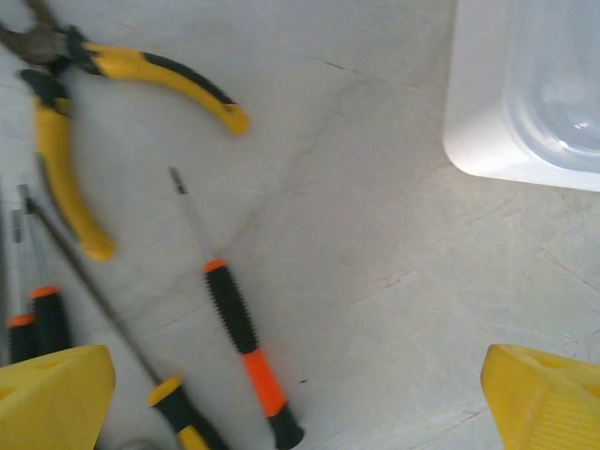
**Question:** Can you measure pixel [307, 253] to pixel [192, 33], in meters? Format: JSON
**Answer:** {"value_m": 0.126}

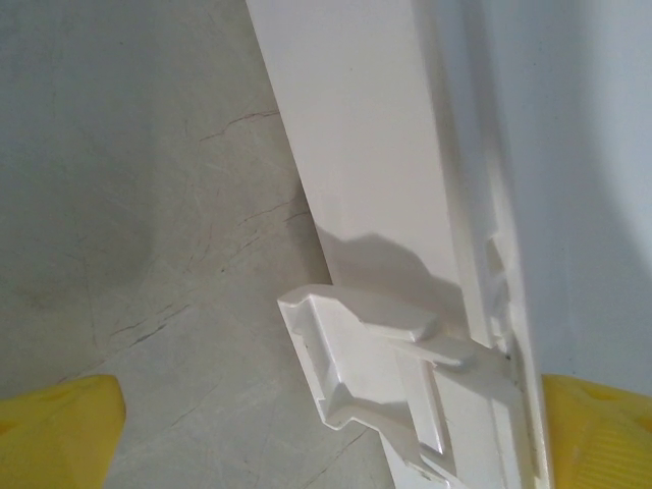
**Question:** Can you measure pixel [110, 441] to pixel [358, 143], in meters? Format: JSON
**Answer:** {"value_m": 0.089}

